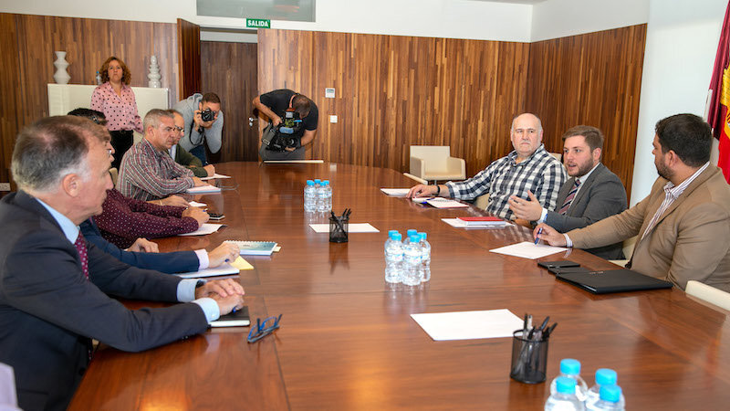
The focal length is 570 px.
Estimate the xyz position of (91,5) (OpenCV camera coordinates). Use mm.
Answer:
(-3484, -2542, 7309)

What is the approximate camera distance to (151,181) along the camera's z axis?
12.3ft

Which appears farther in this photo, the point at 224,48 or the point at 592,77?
the point at 224,48

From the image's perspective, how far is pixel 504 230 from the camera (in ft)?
9.98

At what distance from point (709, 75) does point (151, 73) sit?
21.1 feet

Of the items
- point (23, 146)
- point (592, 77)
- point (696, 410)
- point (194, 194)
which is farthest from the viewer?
point (592, 77)

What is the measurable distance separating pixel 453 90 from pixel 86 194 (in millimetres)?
7724

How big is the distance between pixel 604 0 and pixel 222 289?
689 centimetres

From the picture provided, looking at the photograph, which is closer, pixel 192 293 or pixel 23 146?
pixel 23 146

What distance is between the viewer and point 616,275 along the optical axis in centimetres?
218

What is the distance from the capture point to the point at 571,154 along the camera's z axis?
3.49 metres

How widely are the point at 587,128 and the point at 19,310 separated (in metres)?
3.13

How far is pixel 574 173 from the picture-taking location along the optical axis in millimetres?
3520

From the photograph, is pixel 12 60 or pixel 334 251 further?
pixel 12 60

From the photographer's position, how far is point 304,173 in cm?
531

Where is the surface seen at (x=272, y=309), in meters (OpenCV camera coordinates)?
(-0.29, 0.32, 1.77)

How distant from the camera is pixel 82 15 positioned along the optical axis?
730 centimetres

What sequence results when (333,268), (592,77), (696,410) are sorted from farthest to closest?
(592,77)
(333,268)
(696,410)

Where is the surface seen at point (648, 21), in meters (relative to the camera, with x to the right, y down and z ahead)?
(3.13, -2.03, 6.34)

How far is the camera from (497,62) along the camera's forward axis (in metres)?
8.78

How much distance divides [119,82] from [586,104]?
5766 millimetres

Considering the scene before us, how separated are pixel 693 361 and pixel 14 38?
8.19 meters

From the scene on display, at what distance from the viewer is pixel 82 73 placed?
743cm
